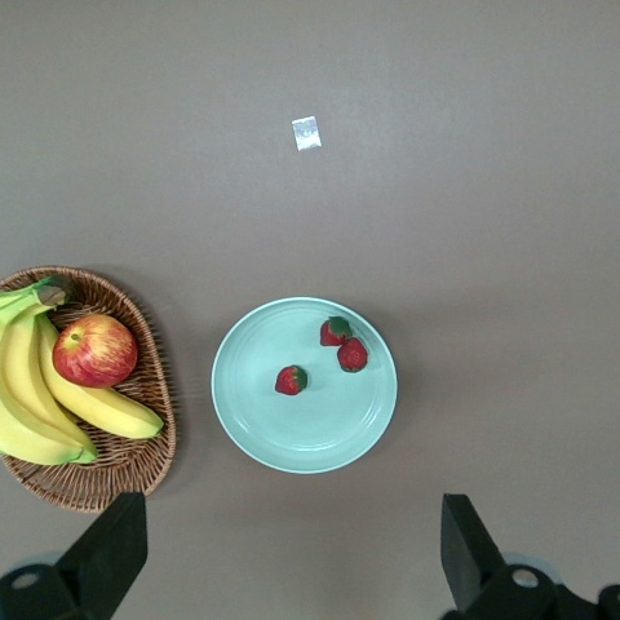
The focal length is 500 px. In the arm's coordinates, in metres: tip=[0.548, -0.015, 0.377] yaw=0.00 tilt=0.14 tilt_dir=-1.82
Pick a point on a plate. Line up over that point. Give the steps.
Plate: pixel (297, 435)
Going straight down, the gripper lands at: (329, 293)
Error right in the picture: about -0.039 m
Error up in the picture: about -0.160 m
Picture right, in the arm's axes = (cos(yaw), sin(yaw)) = (cos(0.00), sin(0.00)) = (1.000, 0.000)
Picture up, in the arm's axes = (-sin(yaw), cos(yaw)) = (0.000, 1.000)
Move = error right * picture right + error up * picture up = -0.039 * (1.000, 0.000) + (-0.160) * (0.000, 1.000) = (-0.039, -0.160) m
Goal = tip + move = (0.548, -0.015) + (-0.039, -0.160) = (0.509, -0.175) m
Distance to move = sqrt((-0.039)^2 + (-0.160)^2) = 0.165 m
Lined up already (within 0.02 m)? 0.165 >= 0.02, so no
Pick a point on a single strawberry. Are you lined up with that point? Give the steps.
Single strawberry: pixel (292, 381)
Going straight down, the gripper lands at: (329, 293)
Error right in the picture: about -0.040 m
Error up in the picture: about -0.088 m
Picture right, in the arm's axes = (cos(yaw), sin(yaw)) = (cos(0.00), sin(0.00)) = (1.000, 0.000)
Picture up, in the arm's axes = (-sin(yaw), cos(yaw)) = (0.000, 1.000)
Move = error right * picture right + error up * picture up = -0.040 * (1.000, 0.000) + (-0.088) * (0.000, 1.000) = (-0.040, -0.088) m
Goal = tip + move = (0.548, -0.015) + (-0.040, -0.088) = (0.508, -0.103) m
Distance to move = sqrt((-0.040)^2 + (-0.088)^2) = 0.097 m
Lined up (within 0.02 m)? 0.097 >= 0.02, so no
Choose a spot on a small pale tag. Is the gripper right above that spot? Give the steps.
Small pale tag: pixel (308, 133)
Going straight down, the gripper lands at: (329, 293)
Error right in the picture: about -0.019 m
Error up in the picture: about 0.165 m
Picture right, in the arm's axes = (cos(yaw), sin(yaw)) = (cos(0.00), sin(0.00)) = (1.000, 0.000)
Picture up, in the arm's axes = (-sin(yaw), cos(yaw)) = (0.000, 1.000)
Move = error right * picture right + error up * picture up = -0.019 * (1.000, 0.000) + 0.165 * (0.000, 1.000) = (-0.019, 0.165) m
Goal = tip + move = (0.548, -0.015) + (-0.019, 0.165) = (0.529, 0.150) m
Distance to move = sqrt((-0.019)^2 + 0.165^2) = 0.166 m
Lined up (within 0.02 m)? 0.166 >= 0.02, so no
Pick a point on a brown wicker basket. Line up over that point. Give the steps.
Brown wicker basket: pixel (149, 438)
Going straight down, the gripper lands at: (329, 293)
Error right in the picture: about -0.206 m
Error up in the picture: about -0.159 m
Picture right, in the arm's axes = (cos(yaw), sin(yaw)) = (cos(0.00), sin(0.00)) = (1.000, 0.000)
Picture up, in the arm's axes = (-sin(yaw), cos(yaw)) = (0.000, 1.000)
Move = error right * picture right + error up * picture up = -0.206 * (1.000, 0.000) + (-0.159) * (0.000, 1.000) = (-0.206, -0.159) m
Goal = tip + move = (0.548, -0.015) + (-0.206, -0.159) = (0.342, -0.174) m
Distance to move = sqrt((-0.206)^2 + (-0.159)^2) = 0.260 m
Lined up already (within 0.02 m)? 0.260 >= 0.02, so no
